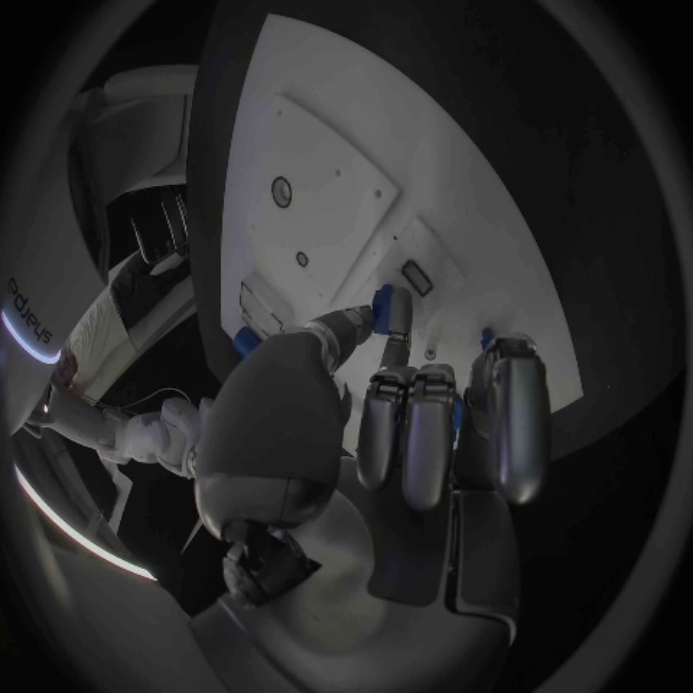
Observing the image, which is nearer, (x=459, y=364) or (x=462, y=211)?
(x=462, y=211)

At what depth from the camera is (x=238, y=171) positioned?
14.7cm

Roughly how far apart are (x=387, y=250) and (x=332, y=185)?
0.06 meters

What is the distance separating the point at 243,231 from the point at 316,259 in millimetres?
107

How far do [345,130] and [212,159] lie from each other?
17.1 cm

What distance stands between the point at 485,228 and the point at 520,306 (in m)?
0.06

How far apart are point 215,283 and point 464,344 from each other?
0.36 m

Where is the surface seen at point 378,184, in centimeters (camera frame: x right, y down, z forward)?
(1.9, -8.5, 10.8)

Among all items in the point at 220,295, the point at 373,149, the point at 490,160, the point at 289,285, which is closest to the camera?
the point at 490,160

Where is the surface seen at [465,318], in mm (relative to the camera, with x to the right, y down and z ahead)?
(92, -19, 137)

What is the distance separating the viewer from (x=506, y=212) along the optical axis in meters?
0.09

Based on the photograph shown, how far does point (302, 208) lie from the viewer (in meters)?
0.14

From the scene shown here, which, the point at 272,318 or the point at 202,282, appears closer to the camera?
the point at 272,318

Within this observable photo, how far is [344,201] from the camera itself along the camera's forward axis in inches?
4.85

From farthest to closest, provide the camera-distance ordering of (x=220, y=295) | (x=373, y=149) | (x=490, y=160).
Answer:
1. (x=220, y=295)
2. (x=373, y=149)
3. (x=490, y=160)

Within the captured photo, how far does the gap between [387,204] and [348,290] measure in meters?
0.07

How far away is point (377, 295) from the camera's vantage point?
14.3 cm

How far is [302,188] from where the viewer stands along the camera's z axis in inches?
5.09

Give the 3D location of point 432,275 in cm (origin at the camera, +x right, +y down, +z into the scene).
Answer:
(5.8, -4.1, 12.5)

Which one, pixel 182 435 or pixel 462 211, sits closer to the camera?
pixel 462 211

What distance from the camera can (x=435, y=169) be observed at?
0.313 ft

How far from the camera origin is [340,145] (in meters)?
0.10

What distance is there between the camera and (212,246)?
231 millimetres
